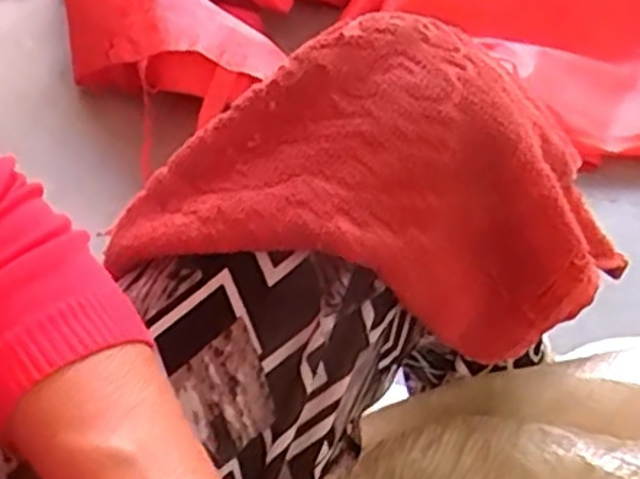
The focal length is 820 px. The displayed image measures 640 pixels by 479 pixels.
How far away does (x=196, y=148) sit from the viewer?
41.4 centimetres

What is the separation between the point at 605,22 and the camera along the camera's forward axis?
3.919 feet

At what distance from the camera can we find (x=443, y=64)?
0.394m

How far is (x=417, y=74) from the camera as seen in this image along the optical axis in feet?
1.281

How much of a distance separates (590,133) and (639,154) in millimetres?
68

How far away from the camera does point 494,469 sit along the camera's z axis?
488mm

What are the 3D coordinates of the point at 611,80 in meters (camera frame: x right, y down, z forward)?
(0.405, -0.220, 1.148)

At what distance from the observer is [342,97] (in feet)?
1.283

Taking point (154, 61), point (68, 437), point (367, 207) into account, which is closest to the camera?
point (68, 437)

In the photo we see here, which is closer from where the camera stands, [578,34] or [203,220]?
[203,220]

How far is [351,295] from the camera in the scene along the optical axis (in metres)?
0.377

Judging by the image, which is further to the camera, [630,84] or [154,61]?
[630,84]

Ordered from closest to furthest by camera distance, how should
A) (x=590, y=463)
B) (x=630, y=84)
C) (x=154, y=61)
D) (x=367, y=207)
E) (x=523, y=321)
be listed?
(x=367, y=207) → (x=523, y=321) → (x=590, y=463) → (x=154, y=61) → (x=630, y=84)

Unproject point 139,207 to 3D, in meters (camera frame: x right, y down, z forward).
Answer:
(-0.091, -0.016, 0.419)

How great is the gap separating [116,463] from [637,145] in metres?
0.910

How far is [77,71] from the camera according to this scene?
3.744ft

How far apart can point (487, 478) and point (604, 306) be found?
1.412 ft

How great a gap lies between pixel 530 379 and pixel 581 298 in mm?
127

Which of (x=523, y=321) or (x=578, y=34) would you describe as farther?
(x=578, y=34)

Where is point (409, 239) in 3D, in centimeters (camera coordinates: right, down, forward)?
(4.0, 0.0, 36.8)

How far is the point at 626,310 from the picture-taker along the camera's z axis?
2.927ft

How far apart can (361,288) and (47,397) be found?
0.487 ft

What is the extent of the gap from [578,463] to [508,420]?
0.167 feet
